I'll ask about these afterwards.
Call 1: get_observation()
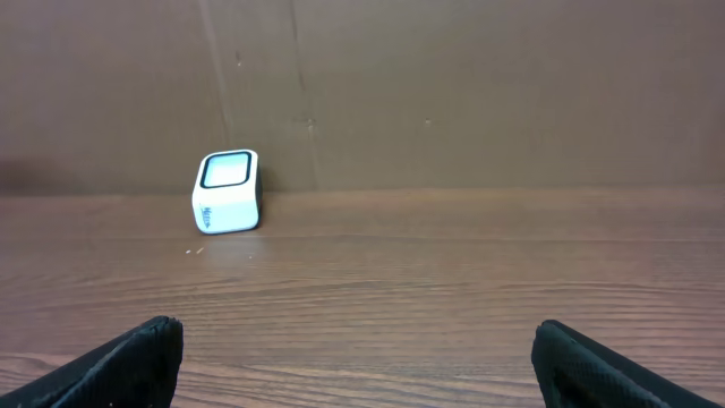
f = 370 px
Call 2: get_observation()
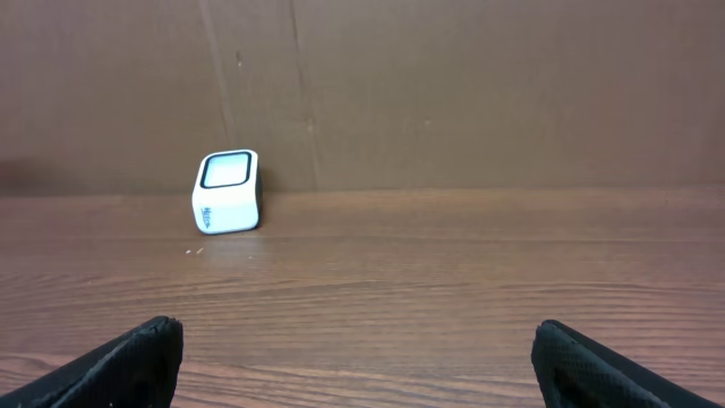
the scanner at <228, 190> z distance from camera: 52 cm
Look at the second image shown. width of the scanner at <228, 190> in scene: 9 cm
